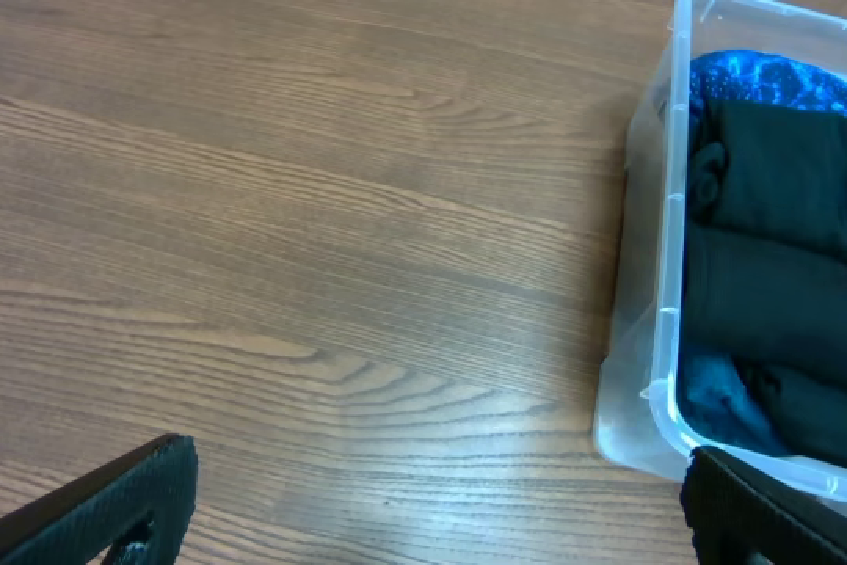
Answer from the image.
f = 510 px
State the up/down offset of the glittery blue cloth at <734, 76> from the gripper's pointing line in the tool frame. Answer in a sentence.
Offset is 0.045 meters up.

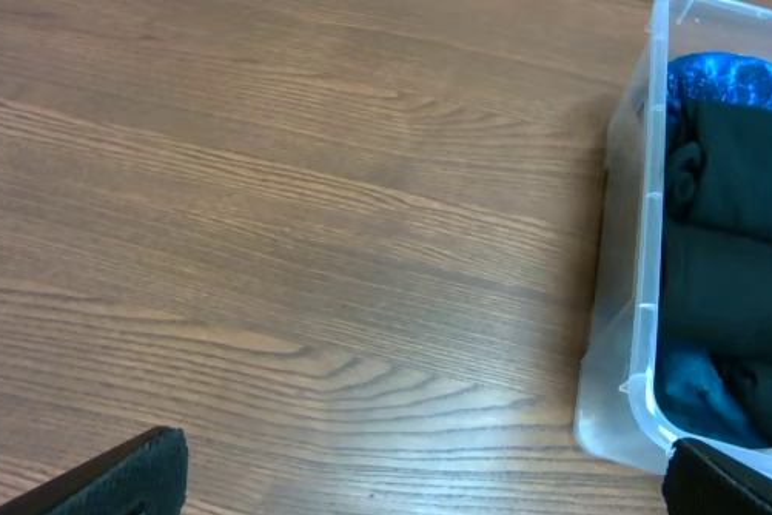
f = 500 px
State the up/down offset of the blue cloth at <711, 76> from the gripper's pointing line in the tool frame. Answer in a sentence.
Offset is 0.044 meters up.

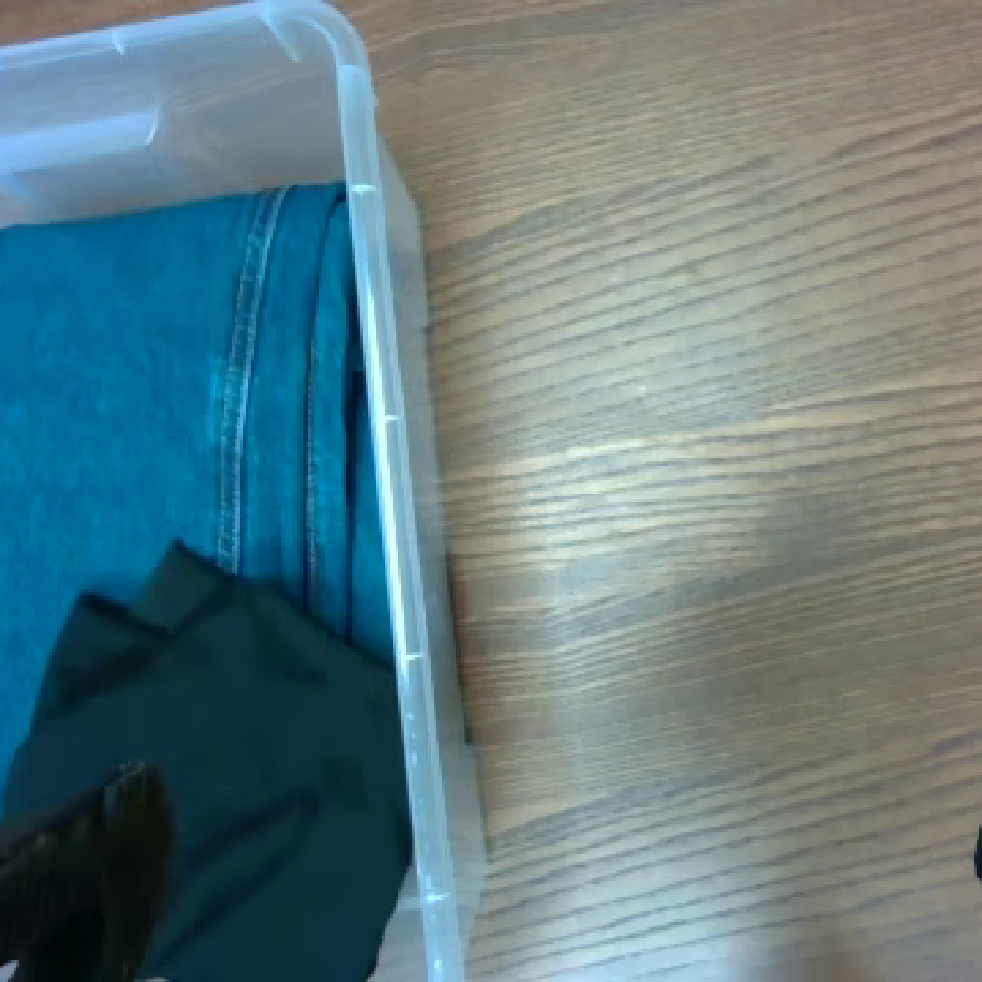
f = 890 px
State the up/down offset of the container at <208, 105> from the gripper's pointing line in the tool frame. Answer in a sentence.
Offset is 0.065 meters up.

